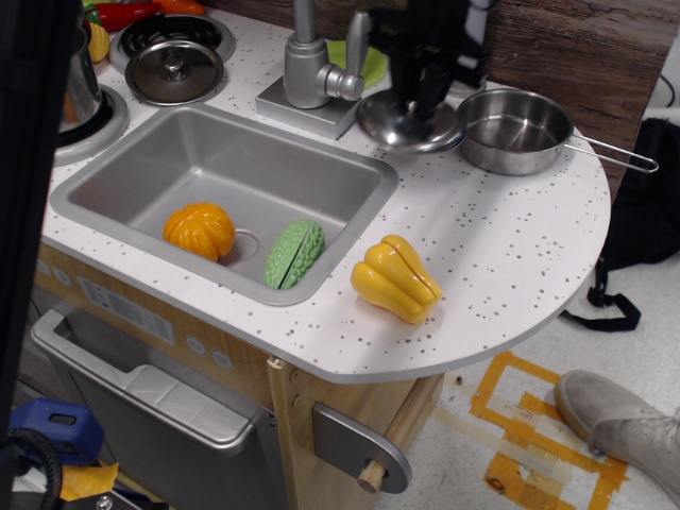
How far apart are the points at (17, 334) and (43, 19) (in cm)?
9.0
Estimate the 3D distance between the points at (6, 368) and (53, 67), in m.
0.089
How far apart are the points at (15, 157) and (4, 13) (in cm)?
3.6
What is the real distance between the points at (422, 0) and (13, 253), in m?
0.359
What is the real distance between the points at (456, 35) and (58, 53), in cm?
36.3
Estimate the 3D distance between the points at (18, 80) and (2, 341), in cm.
7.5
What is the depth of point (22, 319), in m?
0.191
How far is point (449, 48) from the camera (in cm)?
46.9
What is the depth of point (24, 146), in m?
0.172
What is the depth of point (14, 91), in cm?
16.4
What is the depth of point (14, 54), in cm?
16.0
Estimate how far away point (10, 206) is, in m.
0.174
